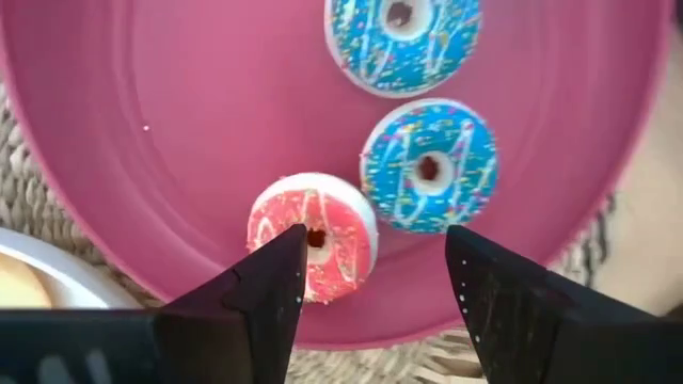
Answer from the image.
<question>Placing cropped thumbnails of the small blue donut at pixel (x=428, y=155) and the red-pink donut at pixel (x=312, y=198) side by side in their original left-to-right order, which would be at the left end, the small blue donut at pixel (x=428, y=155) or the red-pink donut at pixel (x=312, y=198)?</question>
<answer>the red-pink donut</answer>
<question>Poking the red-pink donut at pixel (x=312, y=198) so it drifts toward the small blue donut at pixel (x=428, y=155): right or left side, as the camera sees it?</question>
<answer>left</answer>
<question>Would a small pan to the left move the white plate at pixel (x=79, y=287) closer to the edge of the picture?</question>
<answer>no</answer>
